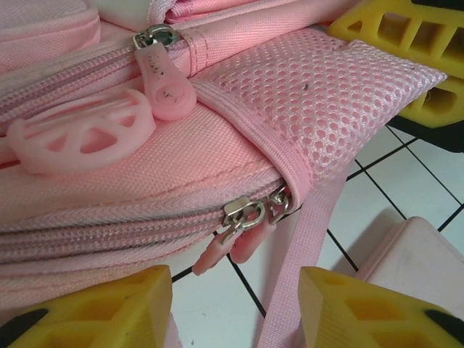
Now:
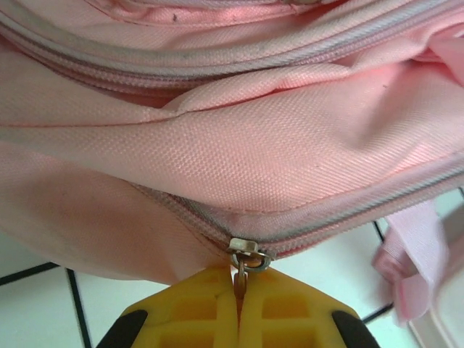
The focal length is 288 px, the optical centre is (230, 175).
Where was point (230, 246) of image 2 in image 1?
moved
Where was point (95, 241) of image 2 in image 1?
out of view
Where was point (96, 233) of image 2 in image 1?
out of view
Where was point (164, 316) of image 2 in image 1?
on the gripper
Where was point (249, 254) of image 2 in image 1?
moved
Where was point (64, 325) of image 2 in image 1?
out of view
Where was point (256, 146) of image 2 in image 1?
out of view
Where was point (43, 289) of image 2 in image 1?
out of view
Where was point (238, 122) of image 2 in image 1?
out of view
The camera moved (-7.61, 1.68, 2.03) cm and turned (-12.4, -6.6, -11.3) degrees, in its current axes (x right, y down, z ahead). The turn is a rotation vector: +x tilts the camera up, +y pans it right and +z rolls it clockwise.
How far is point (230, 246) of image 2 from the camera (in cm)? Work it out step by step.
Same point in image 1: it moved, so can't triangulate
Estimated depth ≈ 8.0 cm
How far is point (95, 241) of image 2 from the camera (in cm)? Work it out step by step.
Same point in image 1: out of view, so can't triangulate
Estimated depth ≈ 10.2 cm
